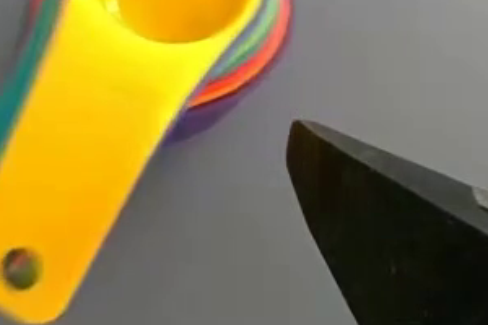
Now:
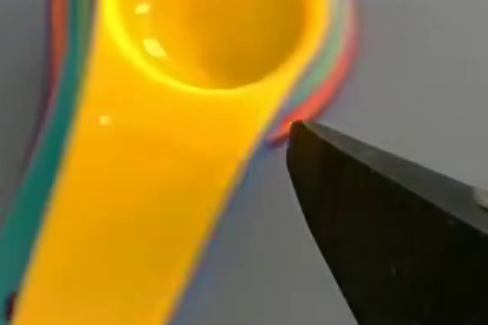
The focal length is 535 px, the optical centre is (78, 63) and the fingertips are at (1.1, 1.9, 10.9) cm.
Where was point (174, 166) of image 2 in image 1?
[127, 100]
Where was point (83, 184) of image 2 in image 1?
[44, 112]
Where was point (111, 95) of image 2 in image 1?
[77, 39]
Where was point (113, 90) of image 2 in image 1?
[79, 36]
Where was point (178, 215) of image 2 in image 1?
[126, 140]
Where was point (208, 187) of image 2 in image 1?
[154, 120]
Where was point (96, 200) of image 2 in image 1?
[57, 123]
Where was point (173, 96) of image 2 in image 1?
[129, 45]
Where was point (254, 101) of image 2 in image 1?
[196, 53]
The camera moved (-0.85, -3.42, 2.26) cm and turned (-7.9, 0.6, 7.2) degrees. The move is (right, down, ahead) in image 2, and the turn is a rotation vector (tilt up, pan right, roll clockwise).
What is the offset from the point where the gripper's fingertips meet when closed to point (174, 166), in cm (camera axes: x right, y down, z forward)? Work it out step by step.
In image 1: (127, 100)
Lens distortion: small
Without the rotation = (127, 100) rotated by (7.9, -0.6, -7.2) degrees = (121, 20)
Parallax in y = 20 - 166 = -146 px
Pixels from centre = 20 - 63 = -43 px
Depth = (focal length * move down - pixels from centre * move ahead) / parallax = (535 * (-3.42) - (-43) * 2.26) / (-146) = (-1829.7 - (-97.18)) / (-146) = -1732.52 / (-146) = 11.9 cm
Right of the camera = (x - centre x) * depth / focal length = (174 - 78) * 11.9 / 535 = 2.1 cm
Down from the camera = (y - centre y) * depth / focal length = (166 - 63) * 11.9 / 535 = 2.3 cm
Offset = (right, down, depth) - fingertips = (2.1, 2.3, 11.9) - (1.1, 1.9, 10.9) = (1.0, 0.4, 1.0) cm
Between the fingers? maybe
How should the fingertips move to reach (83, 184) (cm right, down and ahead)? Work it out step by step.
In image 1: (44, 112)
Lens distortion: small
Without the rotation = (44, 112) rotated by (7.9, -0.6, -7.2) degrees = (40, 42)
Parallax in y = 42 - 184 = -142 px
Pixels from centre = 42 - 63 = -21 px
Depth = (focal length * move down - pixels from centre * move ahead) / parallax = (535 * (-3.42) - (-21) * 2.26) / (-142) = (-1829.7 - (-47.46)) / (-142) = -1782.24 / (-142) = 12.6 cm
Right of the camera = (x - centre x) * depth / focal length = (83 - 78) * 12.6 / 535 = 0.1 cm
Down from the camera = (y - centre y) * depth / focal length = (184 - 63) * 12.6 / 535 = 2.8 cm
Offset = (right, down, depth) - fingertips = (0.1, 2.8, 12.6) - (1.1, 1.9, 10.9) = (-1.0, 0.9, 1.7) cm
Between the fingers? maybe
